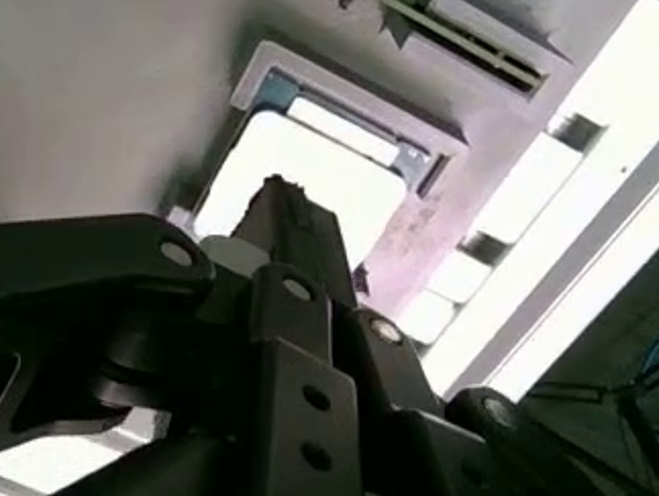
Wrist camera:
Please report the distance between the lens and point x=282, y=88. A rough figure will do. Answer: Somewhere near 0.19 meters.
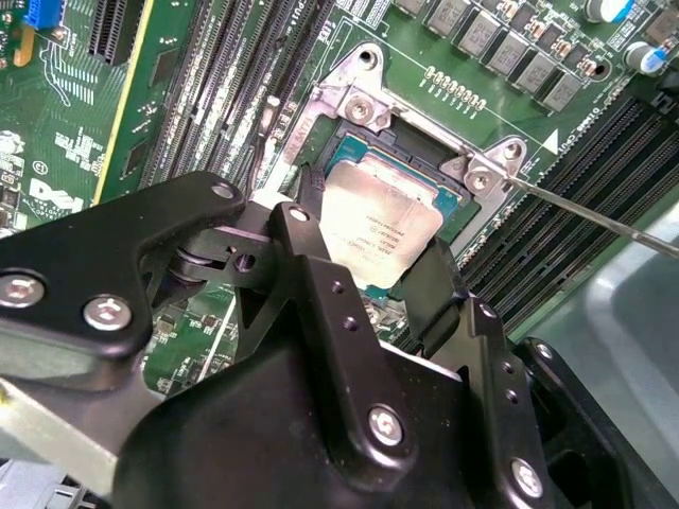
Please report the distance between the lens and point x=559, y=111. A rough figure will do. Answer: Somewhere near 0.12 meters.
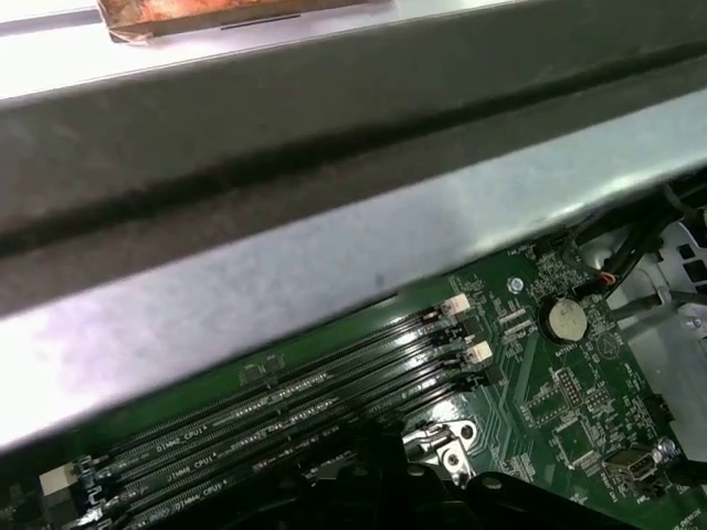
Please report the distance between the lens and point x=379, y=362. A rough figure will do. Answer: Somewhere near 0.18 meters.
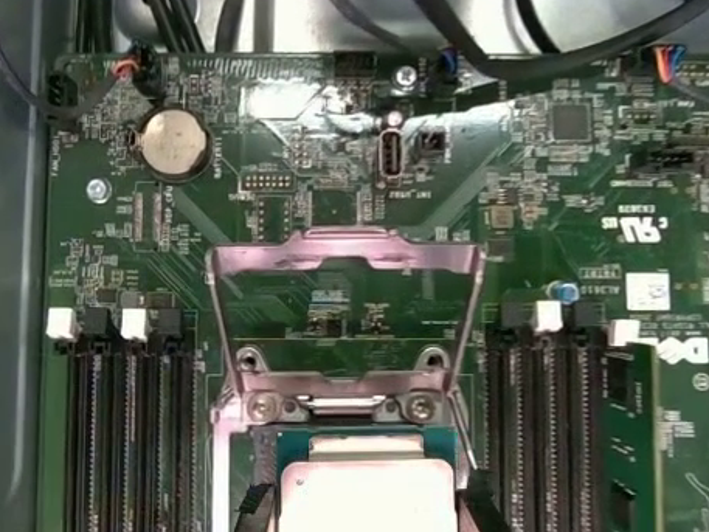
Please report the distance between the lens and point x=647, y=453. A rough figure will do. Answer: Somewhere near 0.16 meters.
